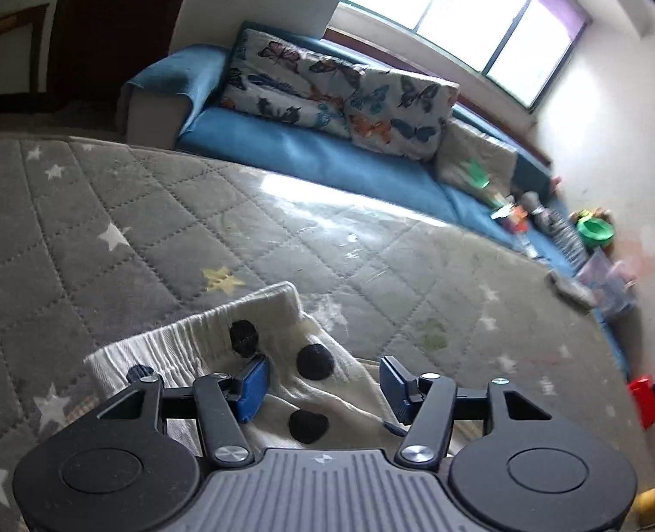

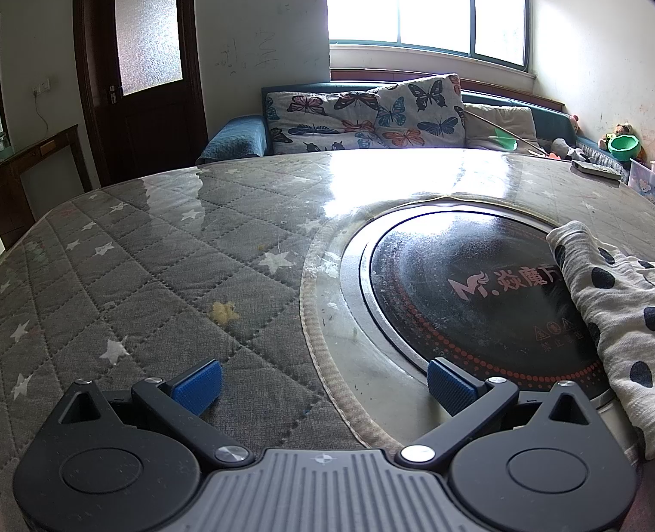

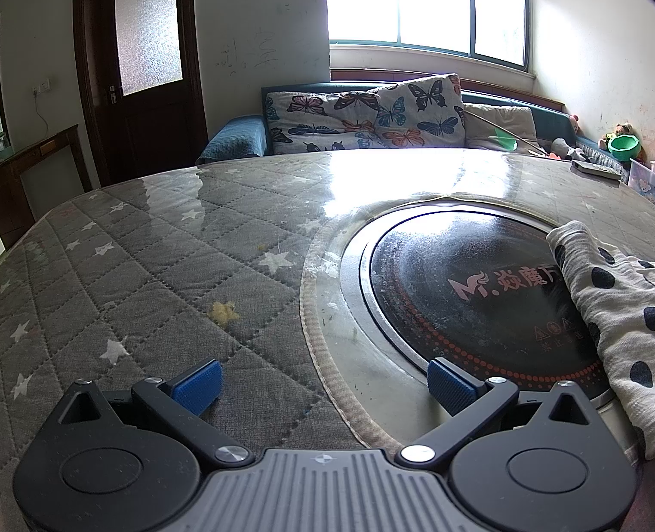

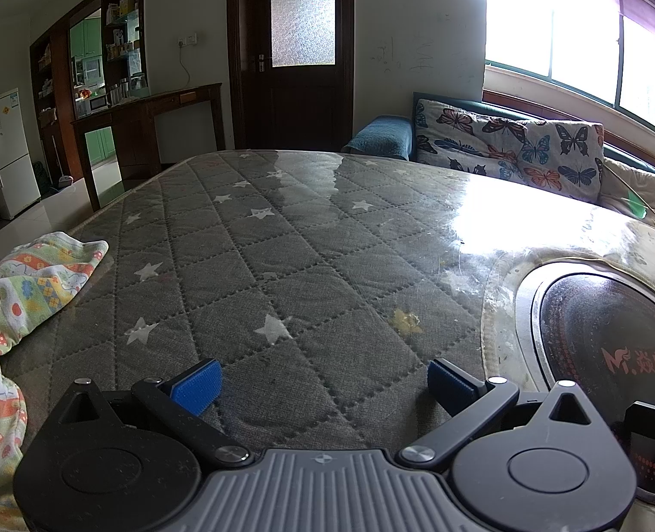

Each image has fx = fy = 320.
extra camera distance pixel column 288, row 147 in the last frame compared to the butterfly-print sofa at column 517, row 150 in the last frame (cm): 83.0
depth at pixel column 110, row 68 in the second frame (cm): 155.2
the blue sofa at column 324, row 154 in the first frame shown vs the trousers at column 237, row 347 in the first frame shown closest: trousers
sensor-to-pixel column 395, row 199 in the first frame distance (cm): 112.2
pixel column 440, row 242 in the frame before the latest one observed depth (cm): 25.8
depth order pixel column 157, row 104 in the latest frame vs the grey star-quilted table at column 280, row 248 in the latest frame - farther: pixel column 157, row 104 in the latest frame
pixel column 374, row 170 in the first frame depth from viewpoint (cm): 122.6
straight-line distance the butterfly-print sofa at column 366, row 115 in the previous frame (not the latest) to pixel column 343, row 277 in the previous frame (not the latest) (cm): 157.9
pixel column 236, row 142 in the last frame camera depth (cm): 214.9
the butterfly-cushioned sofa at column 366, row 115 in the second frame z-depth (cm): 156.3
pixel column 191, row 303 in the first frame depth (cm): 18.5
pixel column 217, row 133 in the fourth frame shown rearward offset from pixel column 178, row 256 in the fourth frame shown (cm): 184.6
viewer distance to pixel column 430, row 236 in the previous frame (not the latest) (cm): 26.8
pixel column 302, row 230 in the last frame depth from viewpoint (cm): 27.7
